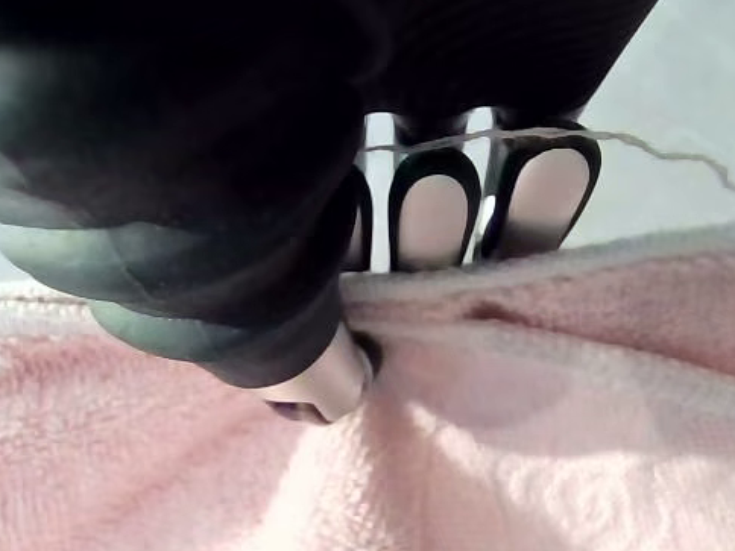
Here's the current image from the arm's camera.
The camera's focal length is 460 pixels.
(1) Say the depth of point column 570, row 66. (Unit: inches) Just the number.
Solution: 3.4
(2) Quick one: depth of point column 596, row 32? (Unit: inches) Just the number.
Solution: 3.1
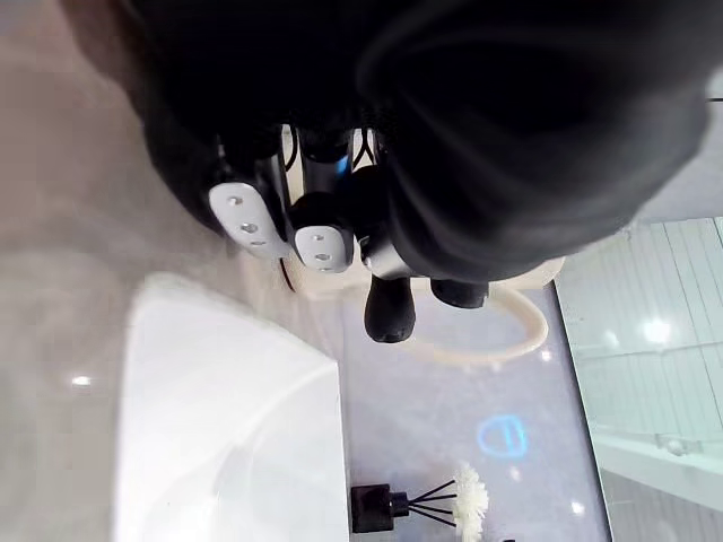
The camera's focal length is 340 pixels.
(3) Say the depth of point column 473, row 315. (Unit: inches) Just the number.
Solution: 19.2
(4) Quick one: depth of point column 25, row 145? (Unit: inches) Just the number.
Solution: 2.5
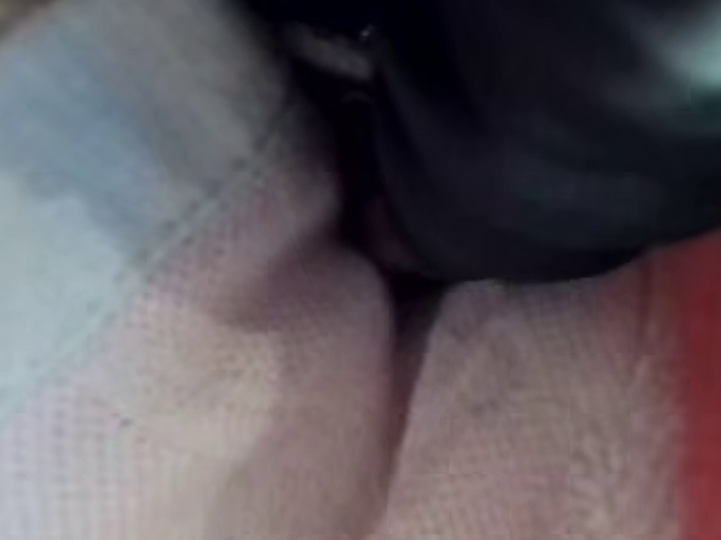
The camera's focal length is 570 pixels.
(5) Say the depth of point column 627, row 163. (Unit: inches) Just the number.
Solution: 2.6
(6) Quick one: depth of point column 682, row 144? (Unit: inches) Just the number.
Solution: 2.4
